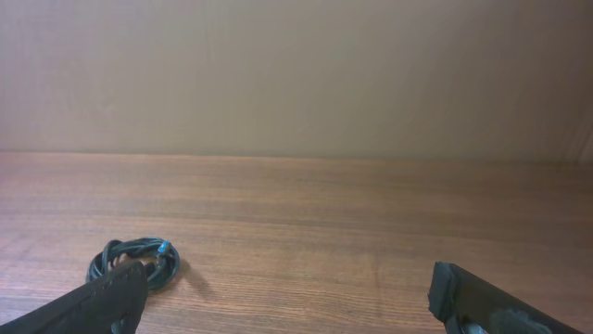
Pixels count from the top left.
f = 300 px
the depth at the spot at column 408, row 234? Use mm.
401 mm from the camera.
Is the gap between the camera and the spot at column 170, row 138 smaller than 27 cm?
No
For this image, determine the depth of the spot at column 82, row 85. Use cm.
I'd estimate 62.0 cm.
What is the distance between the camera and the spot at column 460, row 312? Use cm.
It's roughly 8.2 cm from the lens.
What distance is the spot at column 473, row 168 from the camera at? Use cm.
Roughly 57.3 cm from the viewpoint.
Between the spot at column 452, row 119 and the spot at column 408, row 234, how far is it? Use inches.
Somewhere around 12.0 in.
